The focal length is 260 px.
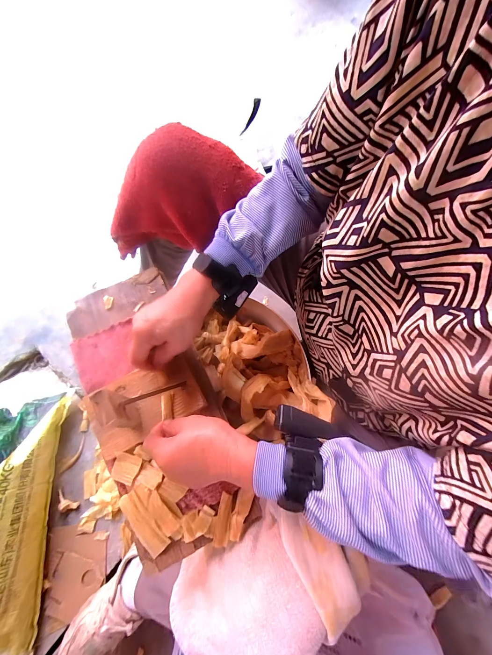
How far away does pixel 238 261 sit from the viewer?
313mm

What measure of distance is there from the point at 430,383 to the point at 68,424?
76.4 centimetres

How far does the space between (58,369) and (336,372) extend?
2.307 ft

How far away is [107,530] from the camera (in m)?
0.59

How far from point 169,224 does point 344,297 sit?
27.9cm

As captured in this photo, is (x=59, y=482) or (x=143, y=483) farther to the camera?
(x=59, y=482)

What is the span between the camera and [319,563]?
0.28 meters

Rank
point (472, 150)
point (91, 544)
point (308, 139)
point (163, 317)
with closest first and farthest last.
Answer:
point (472, 150) < point (308, 139) < point (163, 317) < point (91, 544)

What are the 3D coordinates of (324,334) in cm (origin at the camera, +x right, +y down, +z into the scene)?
(10.5, 1.0, 34.8)

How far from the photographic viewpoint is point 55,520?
582mm

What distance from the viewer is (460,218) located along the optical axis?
0.17 meters

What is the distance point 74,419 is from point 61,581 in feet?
1.08

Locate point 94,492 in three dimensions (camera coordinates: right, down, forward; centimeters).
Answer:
(-35.2, 38.4, 60.7)

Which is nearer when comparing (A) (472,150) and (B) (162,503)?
(A) (472,150)

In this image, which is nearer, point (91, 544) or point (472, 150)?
point (472, 150)

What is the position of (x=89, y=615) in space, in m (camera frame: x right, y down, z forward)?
(-0.283, 0.522, 0.471)

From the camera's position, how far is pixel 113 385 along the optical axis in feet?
1.15

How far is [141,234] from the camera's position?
0.41 meters

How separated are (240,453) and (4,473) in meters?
0.53

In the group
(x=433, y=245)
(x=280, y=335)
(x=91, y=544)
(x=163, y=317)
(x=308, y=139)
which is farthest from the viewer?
(x=91, y=544)

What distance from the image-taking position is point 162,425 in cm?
32.4

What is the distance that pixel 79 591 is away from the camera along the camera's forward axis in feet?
1.80

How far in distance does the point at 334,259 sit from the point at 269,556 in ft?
1.09
